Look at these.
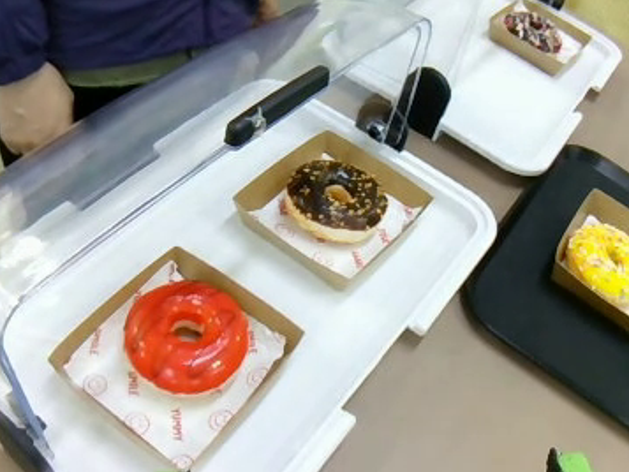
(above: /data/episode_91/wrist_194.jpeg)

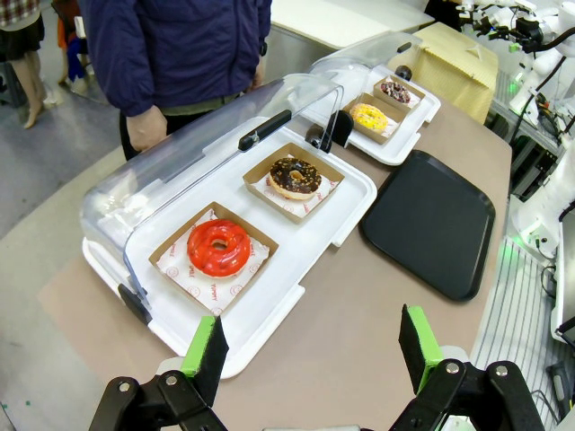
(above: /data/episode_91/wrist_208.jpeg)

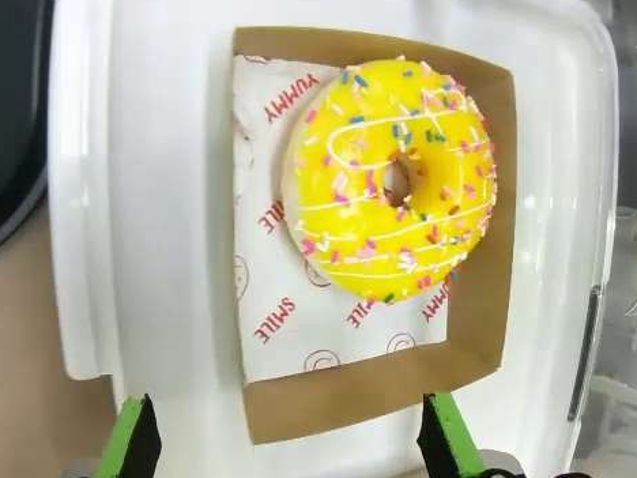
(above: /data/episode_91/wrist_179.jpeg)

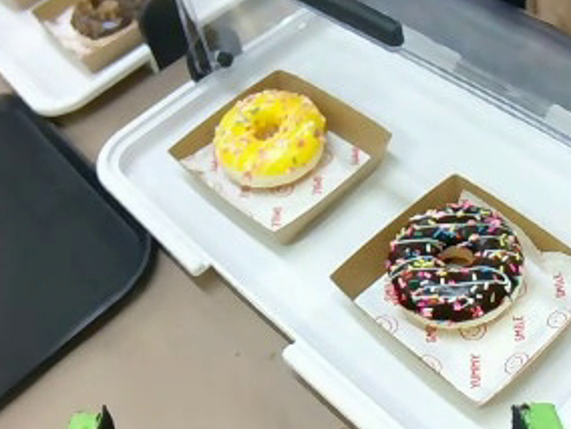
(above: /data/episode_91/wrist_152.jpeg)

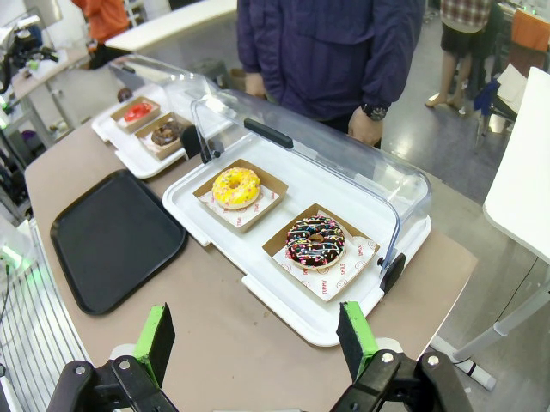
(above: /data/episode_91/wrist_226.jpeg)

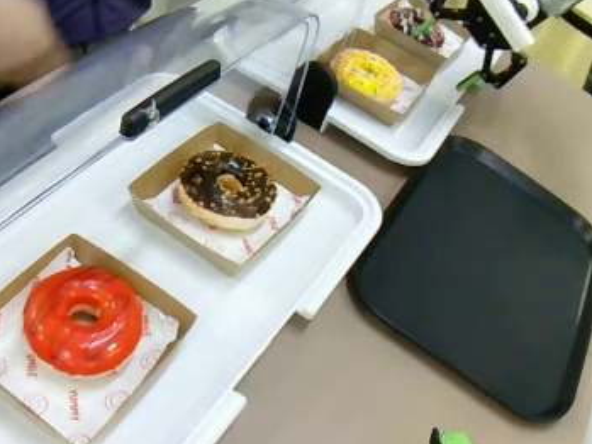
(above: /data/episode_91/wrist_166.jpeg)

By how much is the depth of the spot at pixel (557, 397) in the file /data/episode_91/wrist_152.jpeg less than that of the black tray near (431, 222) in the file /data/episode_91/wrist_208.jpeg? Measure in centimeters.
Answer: 19.5 centimetres
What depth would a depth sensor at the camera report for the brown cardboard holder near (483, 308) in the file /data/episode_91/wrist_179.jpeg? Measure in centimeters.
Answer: ~22.2 centimetres
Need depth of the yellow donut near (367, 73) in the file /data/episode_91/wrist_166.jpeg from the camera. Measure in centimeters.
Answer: ~77.7 centimetres
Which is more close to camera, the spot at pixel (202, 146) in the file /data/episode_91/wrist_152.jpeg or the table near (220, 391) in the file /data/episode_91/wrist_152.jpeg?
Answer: The table near (220, 391) in the file /data/episode_91/wrist_152.jpeg
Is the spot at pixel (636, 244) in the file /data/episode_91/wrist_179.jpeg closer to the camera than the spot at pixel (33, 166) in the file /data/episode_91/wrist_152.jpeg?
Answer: Yes
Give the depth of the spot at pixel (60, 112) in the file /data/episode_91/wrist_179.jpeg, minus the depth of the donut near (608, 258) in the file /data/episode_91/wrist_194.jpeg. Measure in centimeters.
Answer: -46.5 centimetres
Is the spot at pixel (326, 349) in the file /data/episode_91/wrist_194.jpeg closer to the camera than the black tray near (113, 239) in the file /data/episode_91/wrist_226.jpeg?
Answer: Yes
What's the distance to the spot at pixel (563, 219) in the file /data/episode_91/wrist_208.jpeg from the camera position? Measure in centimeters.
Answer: ~80.5 centimetres
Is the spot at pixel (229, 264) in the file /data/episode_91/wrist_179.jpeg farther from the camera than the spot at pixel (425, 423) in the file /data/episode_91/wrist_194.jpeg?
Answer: No
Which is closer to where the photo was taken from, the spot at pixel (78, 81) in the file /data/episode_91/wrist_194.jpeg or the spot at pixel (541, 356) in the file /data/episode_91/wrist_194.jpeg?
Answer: The spot at pixel (541, 356) in the file /data/episode_91/wrist_194.jpeg
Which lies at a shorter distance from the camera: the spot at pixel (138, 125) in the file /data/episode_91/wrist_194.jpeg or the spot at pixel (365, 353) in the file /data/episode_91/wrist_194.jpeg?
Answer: The spot at pixel (138, 125) in the file /data/episode_91/wrist_194.jpeg
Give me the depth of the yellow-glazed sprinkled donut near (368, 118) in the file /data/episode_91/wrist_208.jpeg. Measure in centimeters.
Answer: ~73.3 centimetres
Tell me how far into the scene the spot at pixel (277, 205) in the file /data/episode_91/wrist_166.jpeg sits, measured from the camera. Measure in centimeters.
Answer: ~60.8 centimetres
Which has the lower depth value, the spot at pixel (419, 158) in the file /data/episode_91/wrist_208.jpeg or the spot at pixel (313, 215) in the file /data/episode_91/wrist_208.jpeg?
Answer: The spot at pixel (313, 215) in the file /data/episode_91/wrist_208.jpeg
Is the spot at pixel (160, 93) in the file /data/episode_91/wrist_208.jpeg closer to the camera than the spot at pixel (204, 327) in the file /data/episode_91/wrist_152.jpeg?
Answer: No
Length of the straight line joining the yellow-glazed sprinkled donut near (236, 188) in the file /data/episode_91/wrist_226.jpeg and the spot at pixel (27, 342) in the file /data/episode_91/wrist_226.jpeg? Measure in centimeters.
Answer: ~70.8 centimetres
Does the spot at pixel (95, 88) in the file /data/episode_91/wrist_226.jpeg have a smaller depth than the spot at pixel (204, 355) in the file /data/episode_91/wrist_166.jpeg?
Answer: No
